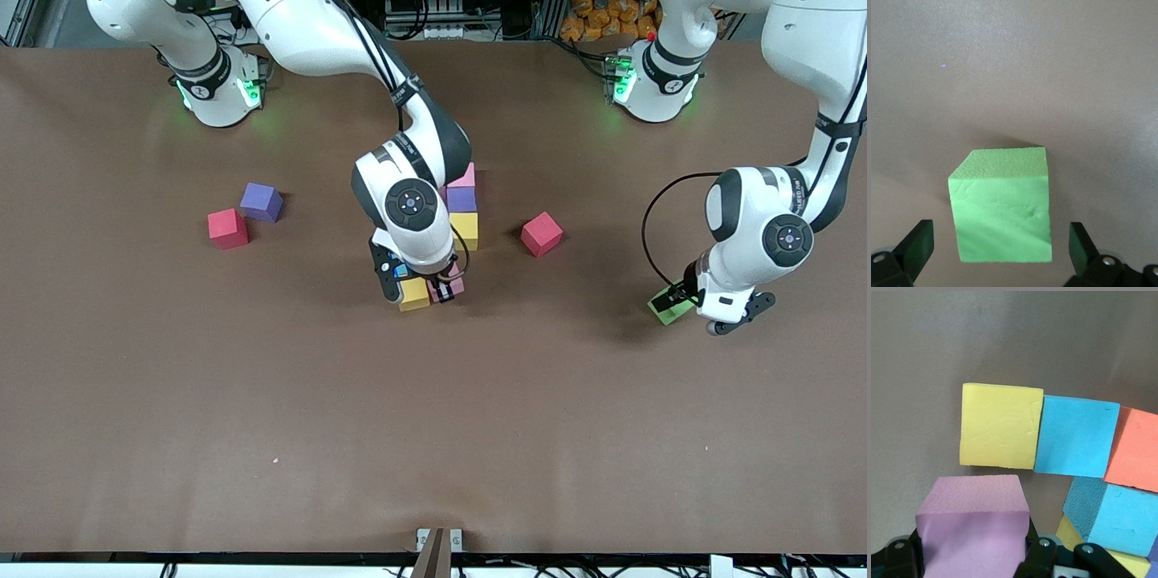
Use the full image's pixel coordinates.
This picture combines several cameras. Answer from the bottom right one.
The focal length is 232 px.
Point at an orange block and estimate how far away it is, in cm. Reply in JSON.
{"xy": [1147, 449], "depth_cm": 18.0}
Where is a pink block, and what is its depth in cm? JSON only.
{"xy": [974, 524], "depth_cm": 11.5}
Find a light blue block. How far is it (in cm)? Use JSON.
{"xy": [1075, 436], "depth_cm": 17.5}
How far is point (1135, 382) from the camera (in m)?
0.231
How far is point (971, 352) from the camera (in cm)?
21.8
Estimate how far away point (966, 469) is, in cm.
24.4
